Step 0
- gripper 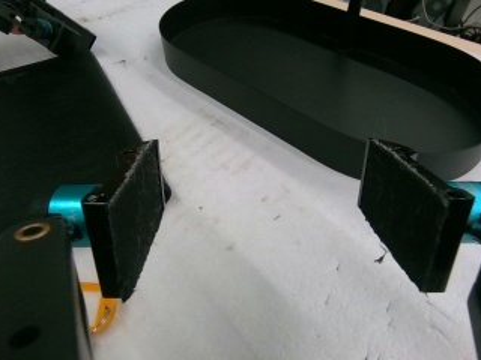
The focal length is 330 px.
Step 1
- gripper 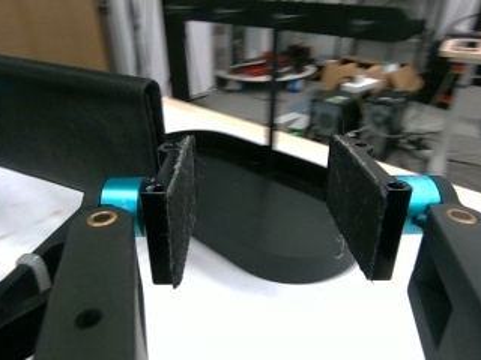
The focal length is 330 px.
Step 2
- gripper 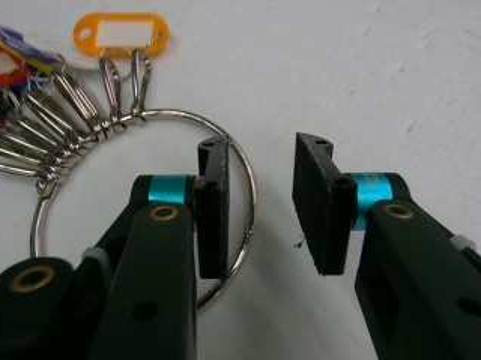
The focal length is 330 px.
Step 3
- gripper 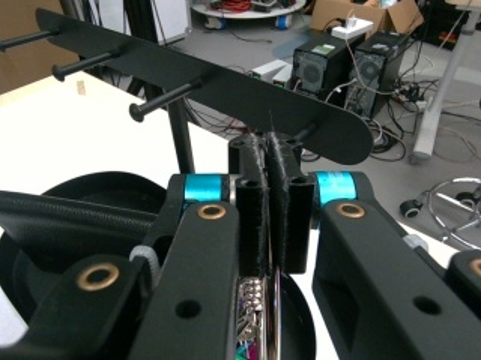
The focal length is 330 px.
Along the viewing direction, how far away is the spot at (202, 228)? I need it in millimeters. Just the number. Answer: 69
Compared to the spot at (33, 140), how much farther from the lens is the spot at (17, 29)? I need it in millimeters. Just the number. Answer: 1110
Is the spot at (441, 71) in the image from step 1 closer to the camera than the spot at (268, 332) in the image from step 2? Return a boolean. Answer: false
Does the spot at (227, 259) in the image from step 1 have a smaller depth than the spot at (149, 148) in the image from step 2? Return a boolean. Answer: false
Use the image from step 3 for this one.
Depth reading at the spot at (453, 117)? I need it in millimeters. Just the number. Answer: 1640
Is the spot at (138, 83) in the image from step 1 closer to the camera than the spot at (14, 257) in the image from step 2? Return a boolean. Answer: false
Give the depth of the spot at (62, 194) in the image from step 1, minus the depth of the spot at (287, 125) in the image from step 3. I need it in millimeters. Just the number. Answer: 235
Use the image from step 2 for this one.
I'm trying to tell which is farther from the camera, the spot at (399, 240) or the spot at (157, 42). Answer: spot at (157, 42)
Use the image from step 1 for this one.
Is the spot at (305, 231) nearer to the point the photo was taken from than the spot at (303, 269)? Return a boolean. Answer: false
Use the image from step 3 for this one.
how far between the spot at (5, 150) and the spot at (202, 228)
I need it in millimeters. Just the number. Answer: 478
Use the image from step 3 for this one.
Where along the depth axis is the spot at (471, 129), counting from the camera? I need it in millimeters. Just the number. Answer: 1558
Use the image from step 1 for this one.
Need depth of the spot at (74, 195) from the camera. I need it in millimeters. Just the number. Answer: 374
